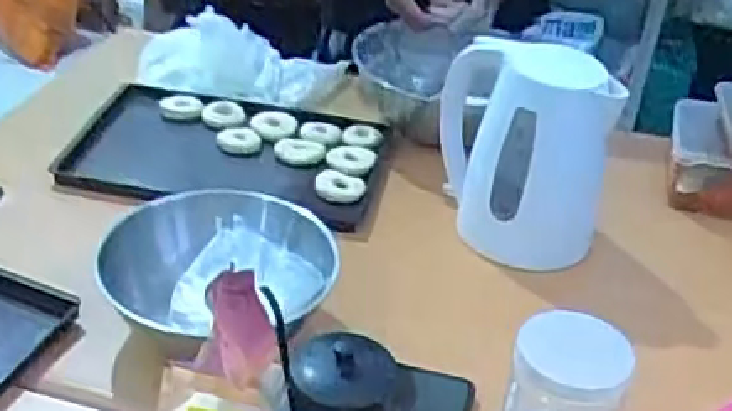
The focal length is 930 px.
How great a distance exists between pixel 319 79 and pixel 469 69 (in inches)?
14.52

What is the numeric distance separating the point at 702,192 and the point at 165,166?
0.659m

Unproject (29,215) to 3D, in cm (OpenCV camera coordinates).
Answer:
(-39.3, 1.2, 108.9)

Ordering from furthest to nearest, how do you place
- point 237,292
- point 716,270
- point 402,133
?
point 402,133 > point 716,270 > point 237,292

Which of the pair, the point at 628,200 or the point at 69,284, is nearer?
the point at 69,284

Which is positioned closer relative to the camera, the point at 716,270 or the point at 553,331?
the point at 553,331

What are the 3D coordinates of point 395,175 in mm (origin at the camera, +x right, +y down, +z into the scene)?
(36, -37, 1149)

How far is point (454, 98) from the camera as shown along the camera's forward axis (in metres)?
1.112

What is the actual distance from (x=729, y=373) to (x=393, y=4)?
2.210 feet

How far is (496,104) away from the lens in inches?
43.81

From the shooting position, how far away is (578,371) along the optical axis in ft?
2.301

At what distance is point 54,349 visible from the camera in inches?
34.17

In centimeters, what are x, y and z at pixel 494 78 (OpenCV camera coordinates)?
(14.7, -14.6, 107.3)

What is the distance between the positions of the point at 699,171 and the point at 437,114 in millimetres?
327

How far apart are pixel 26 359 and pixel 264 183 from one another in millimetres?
365

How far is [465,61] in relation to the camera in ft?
3.431

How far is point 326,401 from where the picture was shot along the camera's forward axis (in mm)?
689

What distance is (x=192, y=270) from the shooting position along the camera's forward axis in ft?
2.954

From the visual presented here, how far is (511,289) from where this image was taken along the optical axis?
1.019 metres

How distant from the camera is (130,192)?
1.082 m

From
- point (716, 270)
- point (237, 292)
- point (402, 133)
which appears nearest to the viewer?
point (237, 292)

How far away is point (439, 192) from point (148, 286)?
1.318ft

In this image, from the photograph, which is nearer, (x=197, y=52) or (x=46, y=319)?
(x=46, y=319)
